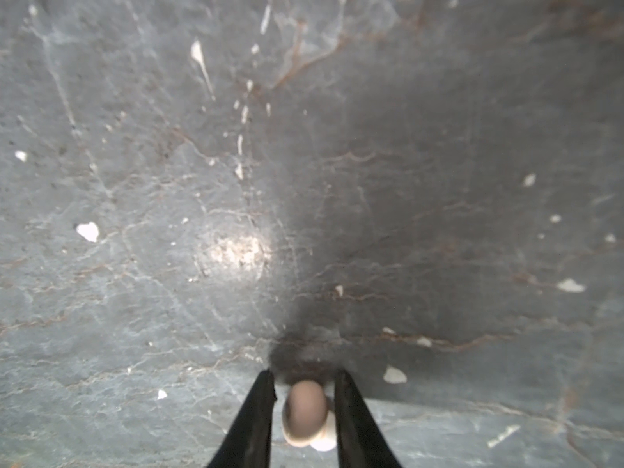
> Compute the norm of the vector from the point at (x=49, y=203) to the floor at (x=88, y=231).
about 1.4 cm
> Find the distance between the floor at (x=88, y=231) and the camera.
about 8.5 cm
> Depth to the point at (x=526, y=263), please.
about 7.1 cm
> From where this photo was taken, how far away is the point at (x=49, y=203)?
about 8.3 cm
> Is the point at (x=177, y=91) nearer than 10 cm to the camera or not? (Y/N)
Y
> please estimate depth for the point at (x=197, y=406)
about 11.2 cm
